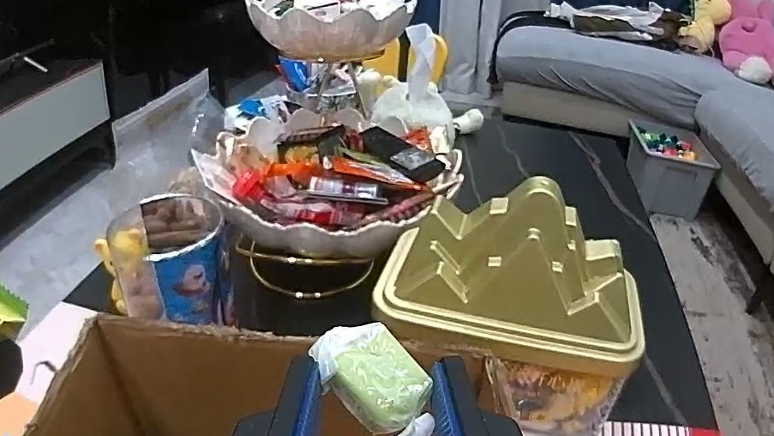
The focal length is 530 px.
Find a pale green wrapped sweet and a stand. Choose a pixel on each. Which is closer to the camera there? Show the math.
Pale green wrapped sweet: pixel (379, 378), depth ≈ 11.7 cm
Stand: pixel (326, 188), depth ≈ 49.8 cm
Comparison: 11.7 < 49.8
Answer: pale green wrapped sweet
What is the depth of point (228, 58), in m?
1.982
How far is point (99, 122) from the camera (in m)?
1.569
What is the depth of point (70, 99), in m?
1.408
